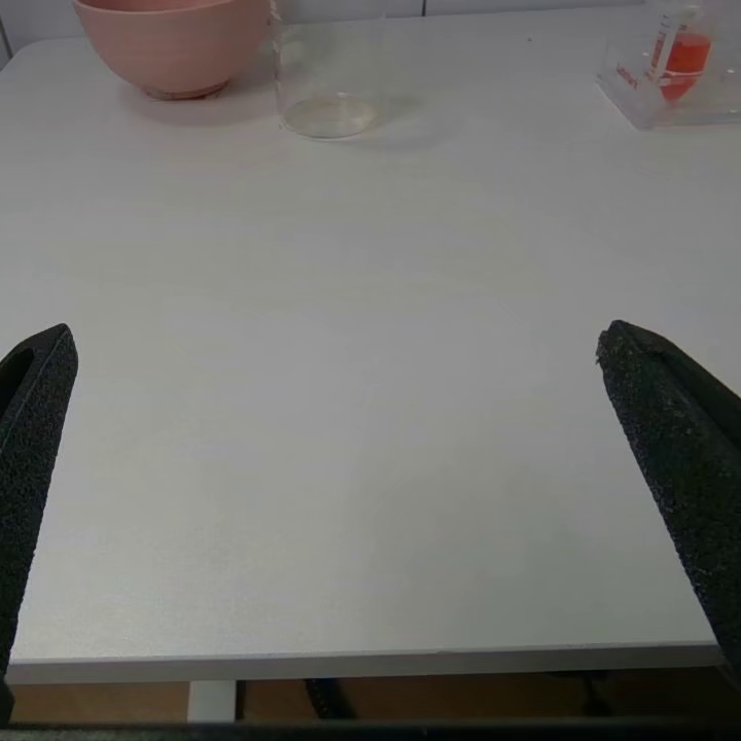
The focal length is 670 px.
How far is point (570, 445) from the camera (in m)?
0.260
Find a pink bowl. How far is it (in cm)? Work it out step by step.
Position in the image: (178, 44)
Edge pixels: (95, 49), (255, 49)
Apparent size = 255 − 95 = 160 px
True size ≈ 11.6 cm
Depth = focal length × true size / apparent size = 670 × 11.6 / 160 = 48.6 cm
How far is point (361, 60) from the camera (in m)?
0.444
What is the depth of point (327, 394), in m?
0.287
